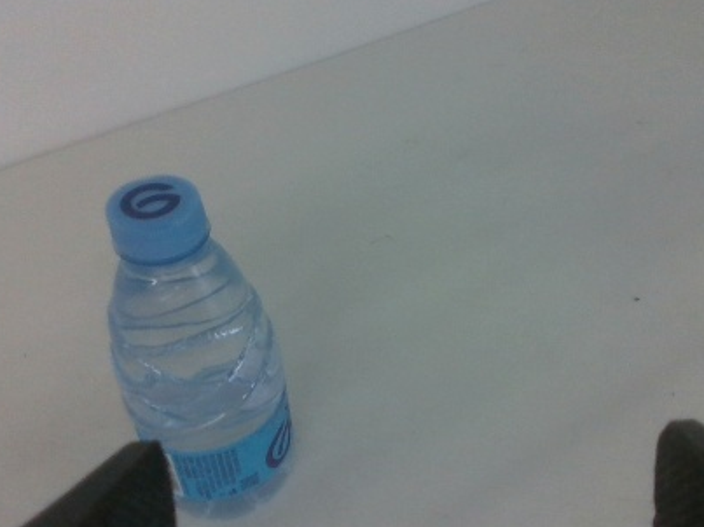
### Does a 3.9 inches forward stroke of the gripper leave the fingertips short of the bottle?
Yes

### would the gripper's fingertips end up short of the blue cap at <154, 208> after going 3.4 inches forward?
Yes

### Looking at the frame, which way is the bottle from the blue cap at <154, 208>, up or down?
Down

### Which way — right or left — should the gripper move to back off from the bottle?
Right

